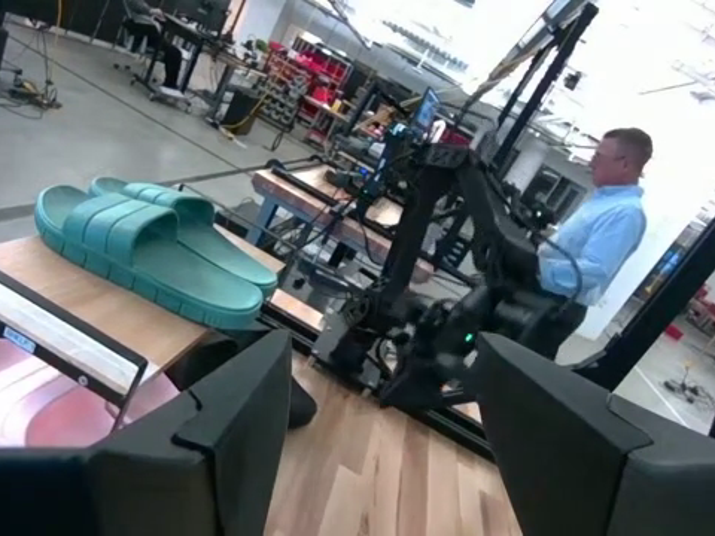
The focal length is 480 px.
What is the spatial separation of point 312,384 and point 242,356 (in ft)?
2.280

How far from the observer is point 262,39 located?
4.885 meters

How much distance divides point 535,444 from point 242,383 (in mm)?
48

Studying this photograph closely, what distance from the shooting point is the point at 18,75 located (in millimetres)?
3571

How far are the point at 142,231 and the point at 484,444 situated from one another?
650mm

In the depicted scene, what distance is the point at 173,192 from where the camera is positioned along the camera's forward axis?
581 millimetres

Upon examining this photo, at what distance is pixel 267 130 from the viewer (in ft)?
17.443

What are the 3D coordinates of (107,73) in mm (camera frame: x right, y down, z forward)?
(-2825, -2201, 5376)

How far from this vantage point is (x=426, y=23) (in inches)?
180.94

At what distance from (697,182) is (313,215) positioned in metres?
3.981

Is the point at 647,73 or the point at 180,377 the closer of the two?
the point at 180,377

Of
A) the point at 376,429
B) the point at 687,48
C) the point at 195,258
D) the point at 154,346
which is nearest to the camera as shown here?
the point at 154,346

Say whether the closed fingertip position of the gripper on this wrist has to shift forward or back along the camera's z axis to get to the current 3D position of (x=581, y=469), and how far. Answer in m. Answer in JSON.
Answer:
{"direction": "back", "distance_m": 0.044}

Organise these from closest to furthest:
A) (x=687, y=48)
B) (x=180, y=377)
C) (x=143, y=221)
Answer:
(x=143, y=221) → (x=180, y=377) → (x=687, y=48)

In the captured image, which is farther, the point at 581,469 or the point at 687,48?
the point at 687,48

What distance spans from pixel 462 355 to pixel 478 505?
233 mm

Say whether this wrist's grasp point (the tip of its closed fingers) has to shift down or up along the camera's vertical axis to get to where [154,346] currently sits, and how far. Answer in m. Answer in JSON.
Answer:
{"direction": "down", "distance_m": 0.049}

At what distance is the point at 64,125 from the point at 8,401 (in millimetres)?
3920

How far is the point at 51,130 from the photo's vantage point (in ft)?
11.175

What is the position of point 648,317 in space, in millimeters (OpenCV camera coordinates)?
(436, 75, 725)

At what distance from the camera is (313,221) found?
1.815m

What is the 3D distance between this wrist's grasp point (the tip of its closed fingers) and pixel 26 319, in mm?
374

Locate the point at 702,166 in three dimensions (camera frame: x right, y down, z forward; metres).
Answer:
(2.985, -0.884, 4.197)

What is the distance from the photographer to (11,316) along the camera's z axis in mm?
364

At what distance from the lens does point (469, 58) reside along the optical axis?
4587 mm

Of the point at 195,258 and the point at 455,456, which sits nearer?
the point at 195,258

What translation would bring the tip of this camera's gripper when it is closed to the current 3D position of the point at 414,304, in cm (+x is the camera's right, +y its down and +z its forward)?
(8.5, 3.9, 67.5)
